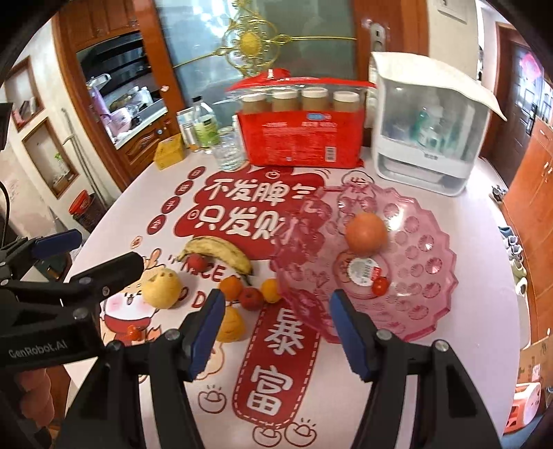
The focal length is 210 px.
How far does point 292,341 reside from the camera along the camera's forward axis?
27.1 centimetres

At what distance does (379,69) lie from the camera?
0.823 ft

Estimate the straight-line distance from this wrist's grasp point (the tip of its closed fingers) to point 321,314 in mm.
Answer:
135

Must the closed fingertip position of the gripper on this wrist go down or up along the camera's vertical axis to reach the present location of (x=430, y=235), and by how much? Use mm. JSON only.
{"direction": "up", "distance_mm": 41}

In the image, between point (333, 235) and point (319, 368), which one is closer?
point (319, 368)

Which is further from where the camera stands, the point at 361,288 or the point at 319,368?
the point at 361,288

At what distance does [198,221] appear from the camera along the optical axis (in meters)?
0.443

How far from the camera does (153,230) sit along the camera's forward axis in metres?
0.448

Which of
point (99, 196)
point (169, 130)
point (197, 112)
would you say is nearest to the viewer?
point (197, 112)

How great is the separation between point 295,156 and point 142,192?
490mm

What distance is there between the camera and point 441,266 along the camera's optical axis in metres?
0.243

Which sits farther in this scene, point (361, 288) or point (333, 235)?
point (333, 235)

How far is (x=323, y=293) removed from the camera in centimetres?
29.6

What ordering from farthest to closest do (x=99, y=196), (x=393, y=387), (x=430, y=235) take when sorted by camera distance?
(x=99, y=196) → (x=430, y=235) → (x=393, y=387)

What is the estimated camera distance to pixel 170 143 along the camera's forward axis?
0.662 m

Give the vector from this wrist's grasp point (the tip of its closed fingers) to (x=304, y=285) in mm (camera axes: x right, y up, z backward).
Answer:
(35, -27, -148)

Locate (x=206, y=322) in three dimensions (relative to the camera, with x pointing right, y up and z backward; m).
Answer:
(-0.033, -0.039, -0.089)

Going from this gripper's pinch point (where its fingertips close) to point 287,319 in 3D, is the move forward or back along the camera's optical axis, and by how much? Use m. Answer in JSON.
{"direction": "forward", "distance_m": 0.163}

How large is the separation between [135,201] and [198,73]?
1.573 feet

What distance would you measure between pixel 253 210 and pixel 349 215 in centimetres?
19.5

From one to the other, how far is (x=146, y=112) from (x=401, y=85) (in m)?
1.765

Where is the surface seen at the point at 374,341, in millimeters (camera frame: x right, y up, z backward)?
(35, -37, -63)

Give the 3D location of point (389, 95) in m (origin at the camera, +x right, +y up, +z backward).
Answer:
(0.213, 0.270, -0.292)

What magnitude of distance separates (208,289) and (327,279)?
197mm

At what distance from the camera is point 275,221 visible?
0.411 meters

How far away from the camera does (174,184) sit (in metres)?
0.555

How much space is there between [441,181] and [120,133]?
178.2 centimetres
